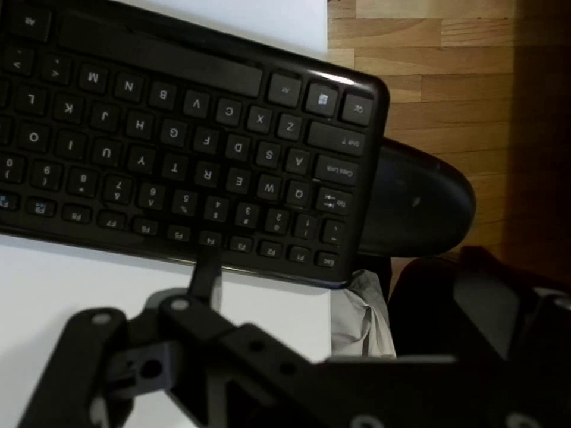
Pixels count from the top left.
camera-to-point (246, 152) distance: 25.6 centimeters
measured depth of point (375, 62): 104.5 centimeters
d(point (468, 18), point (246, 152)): 104.2 centimeters
